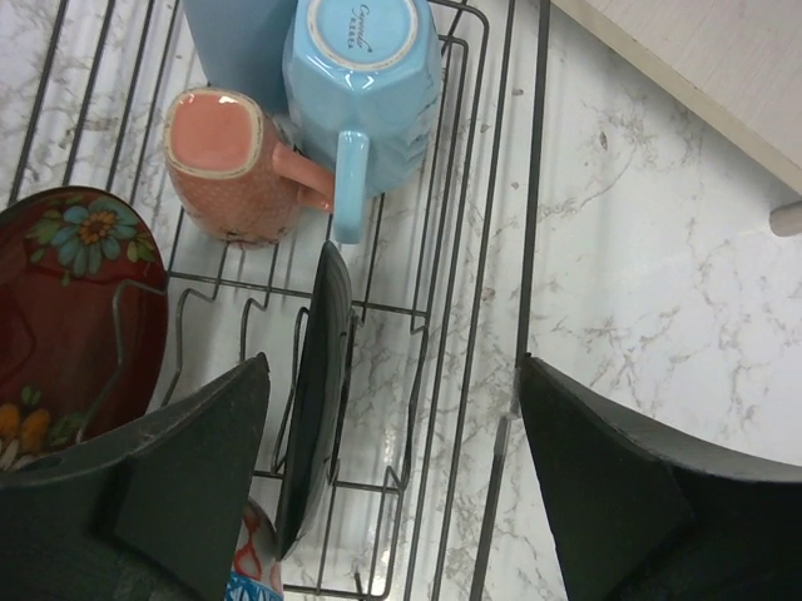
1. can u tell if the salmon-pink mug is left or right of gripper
left
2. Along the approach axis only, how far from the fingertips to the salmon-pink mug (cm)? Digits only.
10.7
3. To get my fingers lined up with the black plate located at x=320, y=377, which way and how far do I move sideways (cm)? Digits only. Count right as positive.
-2.8
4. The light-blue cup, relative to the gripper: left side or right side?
left
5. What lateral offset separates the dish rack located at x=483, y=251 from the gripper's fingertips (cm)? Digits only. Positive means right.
+5.9
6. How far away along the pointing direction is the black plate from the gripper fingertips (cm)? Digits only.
1.8
